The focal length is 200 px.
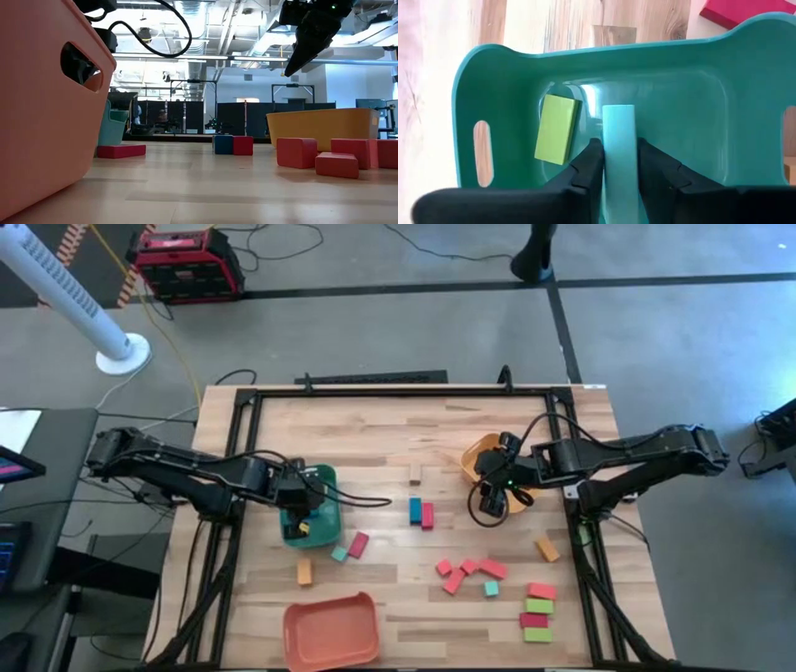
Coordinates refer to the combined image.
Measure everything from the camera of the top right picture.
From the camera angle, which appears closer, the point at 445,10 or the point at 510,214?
the point at 510,214

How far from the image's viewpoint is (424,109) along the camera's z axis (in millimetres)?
220

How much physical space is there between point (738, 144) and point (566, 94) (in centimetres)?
15.4

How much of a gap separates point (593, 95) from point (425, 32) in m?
0.195

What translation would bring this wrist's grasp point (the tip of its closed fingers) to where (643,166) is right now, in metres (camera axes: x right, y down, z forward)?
(0.009, 0.003, -0.024)

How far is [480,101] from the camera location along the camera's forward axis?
142 mm

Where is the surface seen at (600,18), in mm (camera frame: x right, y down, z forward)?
(1, -89, 187)

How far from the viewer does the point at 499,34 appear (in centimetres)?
20.2

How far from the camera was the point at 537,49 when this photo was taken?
19.7 centimetres

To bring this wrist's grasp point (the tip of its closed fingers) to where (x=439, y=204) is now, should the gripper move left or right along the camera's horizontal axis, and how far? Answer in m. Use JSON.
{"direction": "left", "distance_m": 0.039}

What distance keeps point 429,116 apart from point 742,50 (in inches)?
11.70

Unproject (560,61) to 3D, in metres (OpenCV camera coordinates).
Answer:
(-0.029, -0.040, 0.152)

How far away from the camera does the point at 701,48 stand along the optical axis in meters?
0.136

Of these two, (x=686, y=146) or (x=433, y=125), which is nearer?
(x=686, y=146)

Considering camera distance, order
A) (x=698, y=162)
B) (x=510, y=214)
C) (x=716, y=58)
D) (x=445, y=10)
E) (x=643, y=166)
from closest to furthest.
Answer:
(x=510, y=214) → (x=643, y=166) → (x=716, y=58) → (x=698, y=162) → (x=445, y=10)

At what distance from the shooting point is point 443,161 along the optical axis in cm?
22.1

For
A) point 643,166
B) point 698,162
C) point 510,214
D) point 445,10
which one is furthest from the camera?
point 445,10

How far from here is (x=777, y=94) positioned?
0.126 metres

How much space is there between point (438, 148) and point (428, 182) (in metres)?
0.043

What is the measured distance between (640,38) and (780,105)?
11.4 centimetres

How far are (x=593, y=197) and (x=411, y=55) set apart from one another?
26.9 centimetres

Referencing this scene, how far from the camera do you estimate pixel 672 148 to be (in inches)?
7.05

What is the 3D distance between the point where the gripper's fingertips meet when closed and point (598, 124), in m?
0.079

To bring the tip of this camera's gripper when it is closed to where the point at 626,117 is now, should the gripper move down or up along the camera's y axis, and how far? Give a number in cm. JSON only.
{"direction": "up", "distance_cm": 1.7}

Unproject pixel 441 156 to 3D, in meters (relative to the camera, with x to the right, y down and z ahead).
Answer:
(-0.175, 0.046, 0.221)

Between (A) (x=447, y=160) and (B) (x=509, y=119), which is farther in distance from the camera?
(A) (x=447, y=160)

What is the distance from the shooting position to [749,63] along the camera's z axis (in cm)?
13.3
